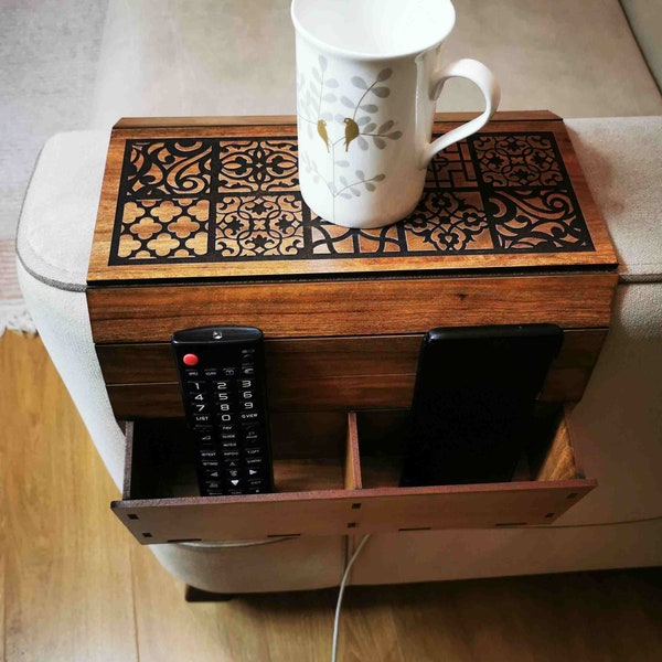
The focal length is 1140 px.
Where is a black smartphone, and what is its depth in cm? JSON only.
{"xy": [474, 402], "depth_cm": 61.7}
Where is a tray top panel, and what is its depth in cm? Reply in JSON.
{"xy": [278, 233], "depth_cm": 60.2}
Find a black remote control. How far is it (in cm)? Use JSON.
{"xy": [226, 408], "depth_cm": 60.0}
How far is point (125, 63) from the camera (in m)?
0.817
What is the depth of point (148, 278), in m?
0.580
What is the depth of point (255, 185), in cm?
62.5
